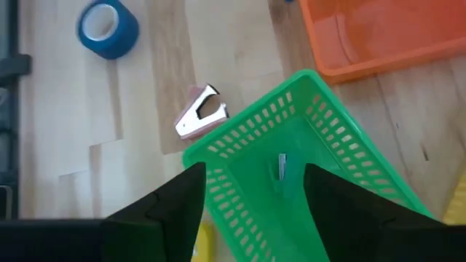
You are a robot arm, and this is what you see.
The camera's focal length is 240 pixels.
Operator: Along the approach vector, what's the offset from the TCP to the pink-and-white stapler remover at pixel (191, 122)? Roughly is fine.
Robot: 12 cm
Operator: Give me the side offset to the pink-and-white stapler remover at pixel (191, 122), measured from the fingertips. Roughly is fine.
Robot: left 5 cm
Operator: To center the gripper on the green bin at pixel (291, 167), go left or right?
Robot: right
Operator: Along the gripper's forward direction, how far do the fingertips have left to the green bin at pixel (291, 167)? Roughly is fine.
Robot: 9 cm
